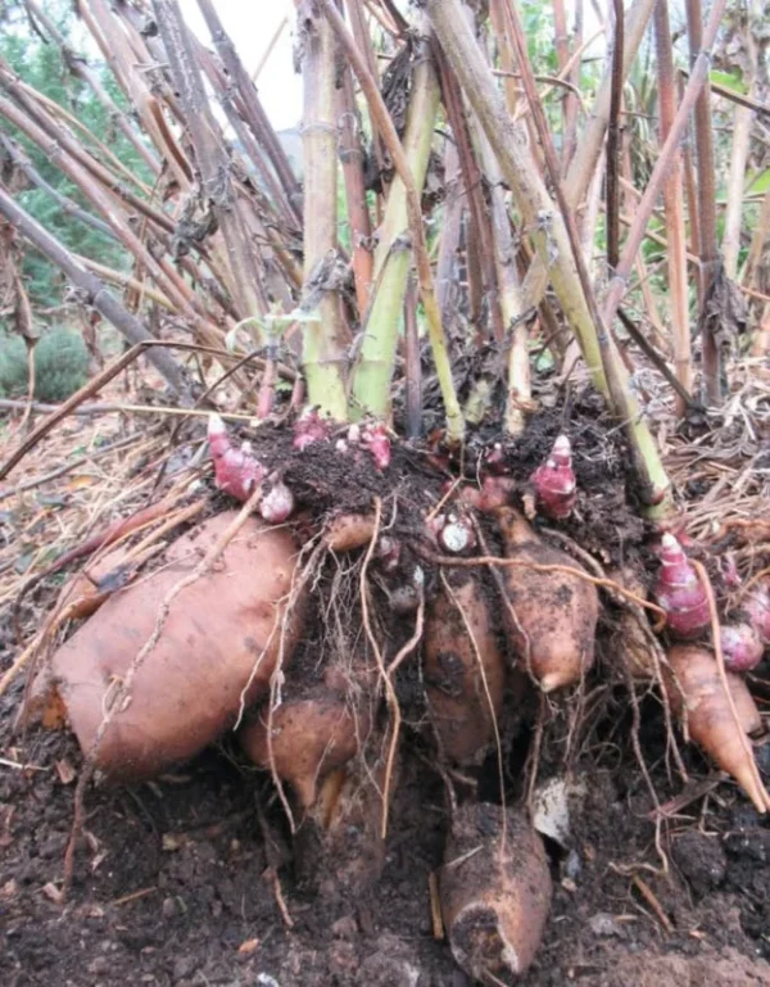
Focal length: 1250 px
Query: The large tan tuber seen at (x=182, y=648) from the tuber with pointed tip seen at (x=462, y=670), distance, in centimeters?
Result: 17.1
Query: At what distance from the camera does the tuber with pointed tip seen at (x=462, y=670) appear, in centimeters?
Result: 75.2
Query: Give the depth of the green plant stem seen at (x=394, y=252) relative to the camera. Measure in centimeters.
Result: 76.2
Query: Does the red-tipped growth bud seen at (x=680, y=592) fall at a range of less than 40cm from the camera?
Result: No
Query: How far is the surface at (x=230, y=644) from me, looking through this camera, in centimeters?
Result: 69.9
